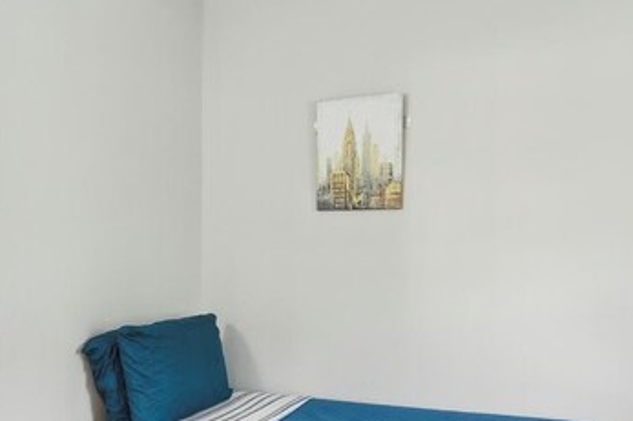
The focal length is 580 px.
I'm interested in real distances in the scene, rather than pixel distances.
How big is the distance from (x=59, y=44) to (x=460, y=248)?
1837 millimetres

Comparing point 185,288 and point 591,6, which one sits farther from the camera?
point 185,288

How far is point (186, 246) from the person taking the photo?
297cm

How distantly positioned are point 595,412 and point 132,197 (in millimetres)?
2148

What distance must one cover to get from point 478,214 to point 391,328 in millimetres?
646

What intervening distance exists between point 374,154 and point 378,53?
47 cm

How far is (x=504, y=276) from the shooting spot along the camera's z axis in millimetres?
2455

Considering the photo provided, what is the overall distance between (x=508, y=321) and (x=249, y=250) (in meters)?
1.31

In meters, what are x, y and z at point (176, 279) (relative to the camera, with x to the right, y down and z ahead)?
(-0.71, 0.35, 2.87)

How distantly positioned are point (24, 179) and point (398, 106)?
1.58 meters

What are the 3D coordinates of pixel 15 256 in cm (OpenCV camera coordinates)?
(-108, 17, 204)

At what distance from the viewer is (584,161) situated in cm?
238

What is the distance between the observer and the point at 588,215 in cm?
235

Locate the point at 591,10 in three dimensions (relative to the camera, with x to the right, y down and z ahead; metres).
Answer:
(1.10, -0.79, 2.42)

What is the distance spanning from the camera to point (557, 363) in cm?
234

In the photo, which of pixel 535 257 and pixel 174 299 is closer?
pixel 535 257

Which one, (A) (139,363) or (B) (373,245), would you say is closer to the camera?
(A) (139,363)

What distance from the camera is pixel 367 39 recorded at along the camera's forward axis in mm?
2810

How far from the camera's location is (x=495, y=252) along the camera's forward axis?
248cm

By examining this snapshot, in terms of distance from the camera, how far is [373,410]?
247 cm

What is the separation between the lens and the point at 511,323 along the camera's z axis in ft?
7.94
